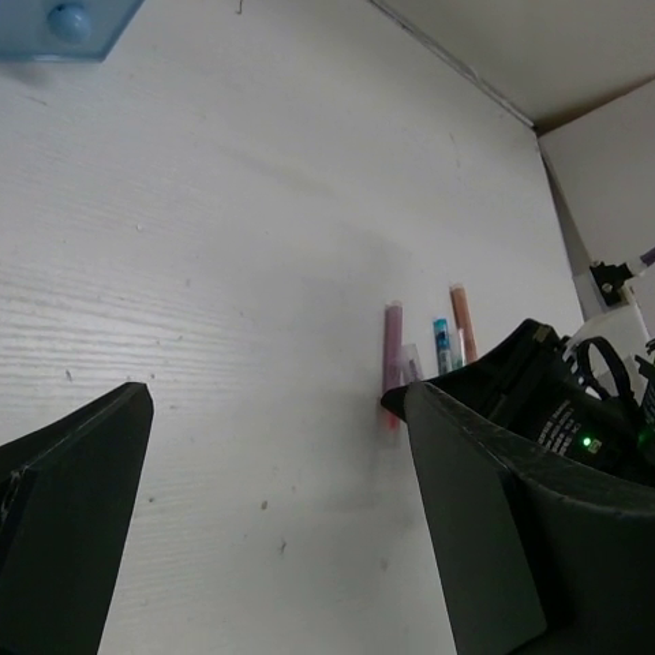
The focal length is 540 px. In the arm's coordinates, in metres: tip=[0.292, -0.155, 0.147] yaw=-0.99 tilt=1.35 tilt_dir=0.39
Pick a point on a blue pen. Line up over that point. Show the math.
Blue pen: at (440, 326)
Spot straight below the gripper: (88, 460)
Error right in the image ≈ 0.289 m
Error up in the image ≈ 0.145 m
Image right, in the arm's axes = (cos(yaw), sin(yaw)) = (cos(-0.99), sin(-0.99)) = (0.549, -0.836)
Image up, in the arm's axes = (-sin(yaw), cos(yaw)) = (0.836, 0.549)
Move = error right × image right + error up × image up = 0.289 × (0.549, -0.836) + 0.145 × (0.836, 0.549) = (0.280, -0.162) m
Target = tip + move = (0.292, -0.155) + (0.280, -0.162) = (0.572, -0.317) m
Length of the move = √(0.280² + (-0.162)²) = 0.323 m
Already lined up (within 0.02 m)? 0.323 ≥ 0.02, so no
